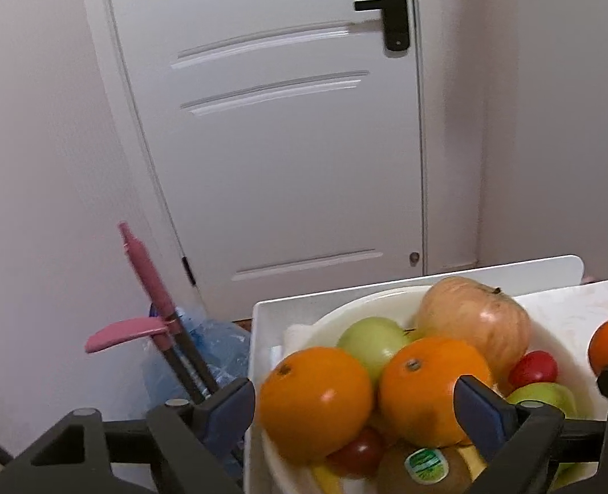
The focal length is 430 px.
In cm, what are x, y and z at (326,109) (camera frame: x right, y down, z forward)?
(5.3, -36.8, 109.5)

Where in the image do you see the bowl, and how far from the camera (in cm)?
(361, 301), 29.9 cm

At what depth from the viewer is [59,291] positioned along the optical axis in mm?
739

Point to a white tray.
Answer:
(270, 315)

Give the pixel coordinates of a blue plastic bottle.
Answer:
(213, 344)

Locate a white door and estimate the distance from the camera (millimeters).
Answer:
(275, 93), 1069 millimeters

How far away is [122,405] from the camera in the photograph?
88.6 cm

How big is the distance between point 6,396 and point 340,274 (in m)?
1.070

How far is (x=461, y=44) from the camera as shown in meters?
0.989

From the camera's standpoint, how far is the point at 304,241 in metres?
1.319

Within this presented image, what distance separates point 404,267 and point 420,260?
0.059m

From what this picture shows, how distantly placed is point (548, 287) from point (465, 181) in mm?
979

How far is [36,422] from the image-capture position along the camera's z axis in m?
0.574

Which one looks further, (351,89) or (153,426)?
(351,89)

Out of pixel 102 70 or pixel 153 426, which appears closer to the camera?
pixel 153 426

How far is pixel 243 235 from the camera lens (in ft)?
4.269

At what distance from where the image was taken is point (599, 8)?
0.493 m

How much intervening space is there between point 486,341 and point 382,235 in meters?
1.114

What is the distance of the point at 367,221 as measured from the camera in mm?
1287

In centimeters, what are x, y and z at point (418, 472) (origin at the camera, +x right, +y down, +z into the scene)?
(5.3, 10.6, 17.6)

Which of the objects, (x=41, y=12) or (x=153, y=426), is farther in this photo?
(x=41, y=12)
